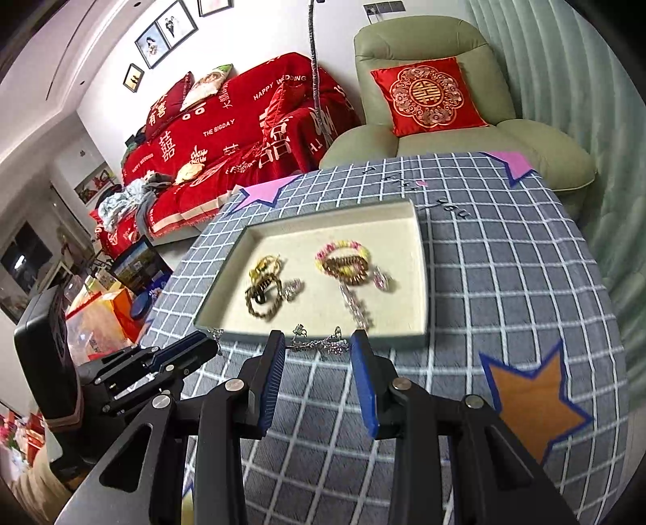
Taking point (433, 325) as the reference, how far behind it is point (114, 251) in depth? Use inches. 70.2 in.
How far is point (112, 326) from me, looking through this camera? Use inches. 21.7 in.
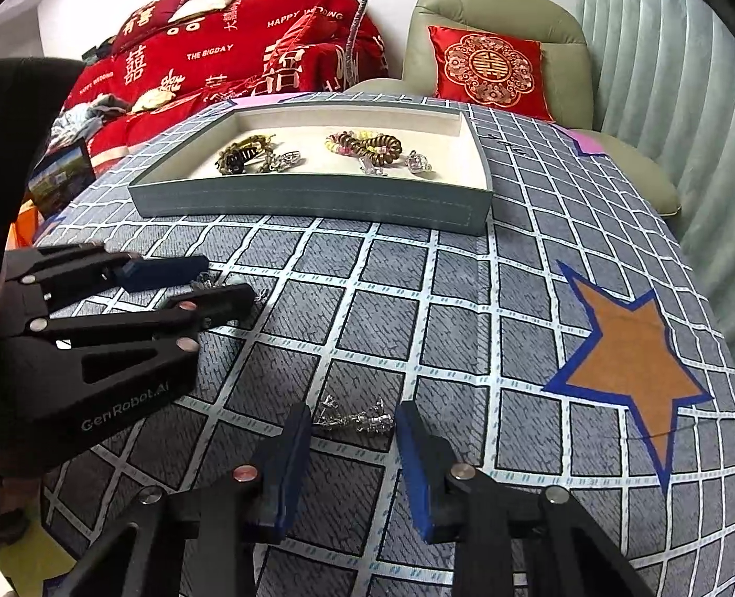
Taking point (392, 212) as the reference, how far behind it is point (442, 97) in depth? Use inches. 27.1 in.
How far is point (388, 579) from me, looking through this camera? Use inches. 3.2 in.
